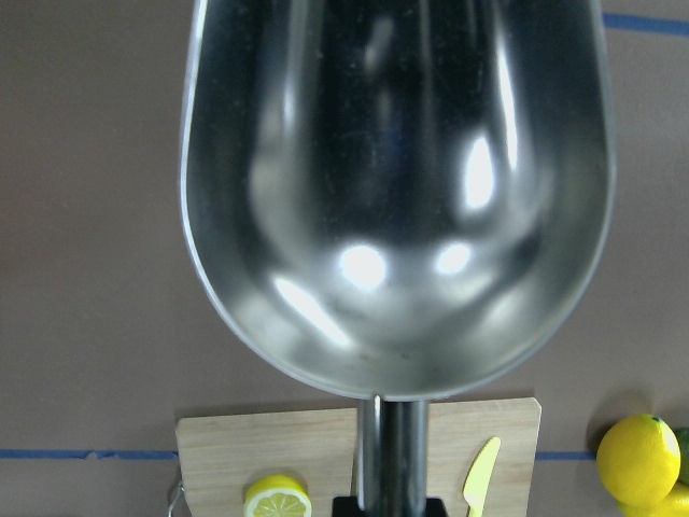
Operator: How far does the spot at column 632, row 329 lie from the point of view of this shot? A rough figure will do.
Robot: 454 millimeters
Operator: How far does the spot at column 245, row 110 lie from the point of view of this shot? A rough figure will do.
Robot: 121 millimeters
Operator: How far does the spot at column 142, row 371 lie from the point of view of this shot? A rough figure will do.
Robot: 424 millimeters
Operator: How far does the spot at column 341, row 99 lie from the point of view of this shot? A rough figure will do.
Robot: 122 millimeters
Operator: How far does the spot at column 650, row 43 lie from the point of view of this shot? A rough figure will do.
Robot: 368 millimeters
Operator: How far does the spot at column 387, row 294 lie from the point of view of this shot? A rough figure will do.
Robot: 119 millimeters
